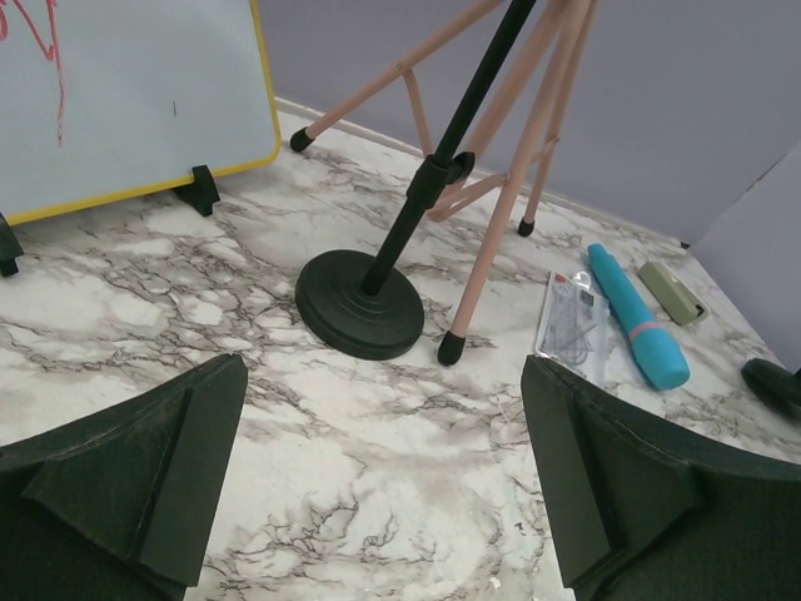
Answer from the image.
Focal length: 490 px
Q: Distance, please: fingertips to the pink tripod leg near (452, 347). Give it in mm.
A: The straight-line distance between the gripper tips and the pink tripod leg near (452, 347) is 260 mm.
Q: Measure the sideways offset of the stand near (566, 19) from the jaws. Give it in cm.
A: To be in line with the stand near (566, 19), the fingertips should slide 12.7 cm to the right.
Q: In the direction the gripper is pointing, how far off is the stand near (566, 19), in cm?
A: Measured along the approach axis, the fingertips are short of the stand near (566, 19) by 31.2 cm.
